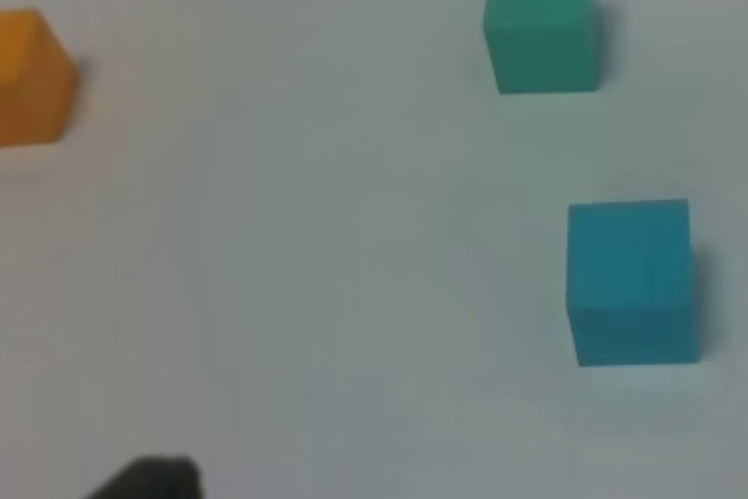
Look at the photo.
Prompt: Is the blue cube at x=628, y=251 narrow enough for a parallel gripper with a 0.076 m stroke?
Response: Yes.

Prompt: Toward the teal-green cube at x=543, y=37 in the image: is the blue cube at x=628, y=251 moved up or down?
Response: up

